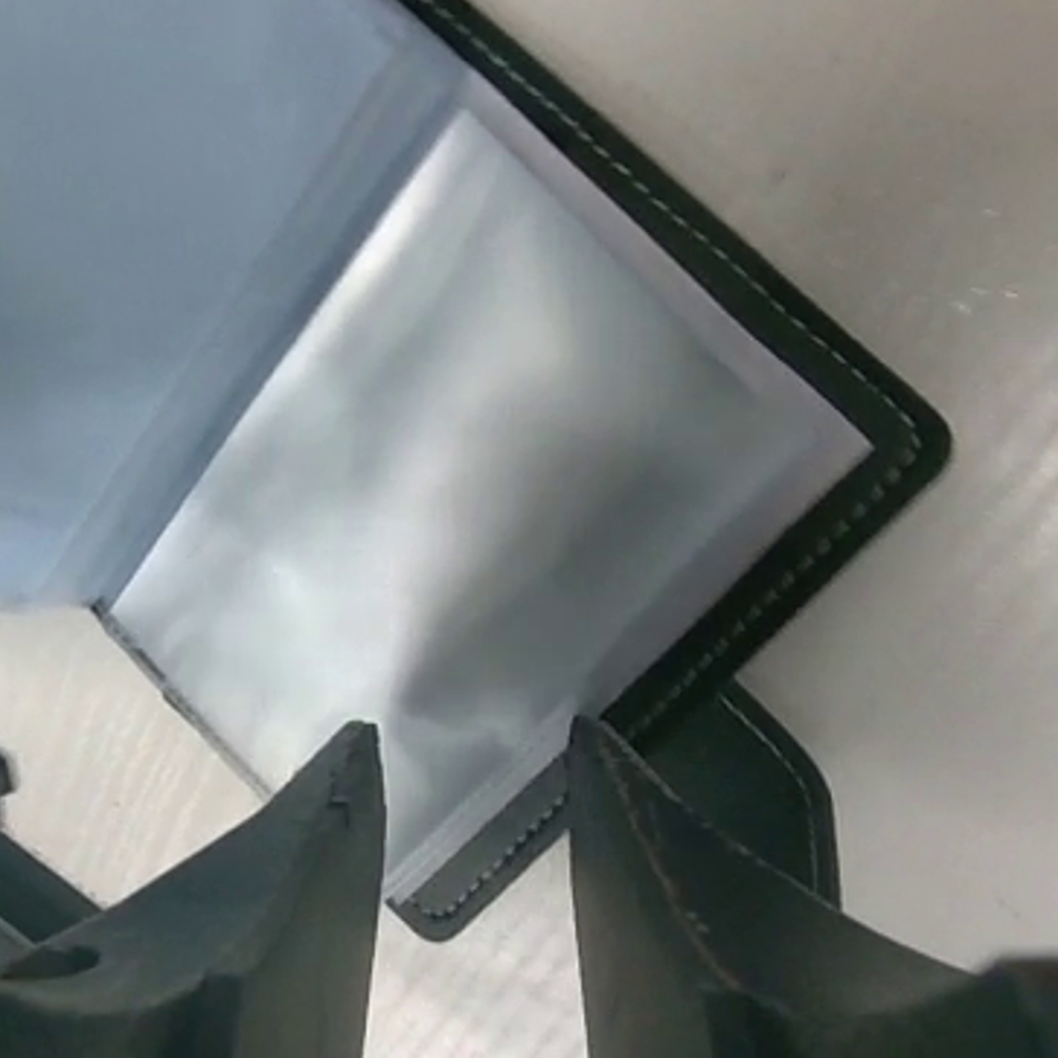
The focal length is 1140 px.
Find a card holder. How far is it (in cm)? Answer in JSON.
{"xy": [149, 263], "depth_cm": 13.5}
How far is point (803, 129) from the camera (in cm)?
12.8
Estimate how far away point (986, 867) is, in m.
0.144
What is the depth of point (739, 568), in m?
0.140
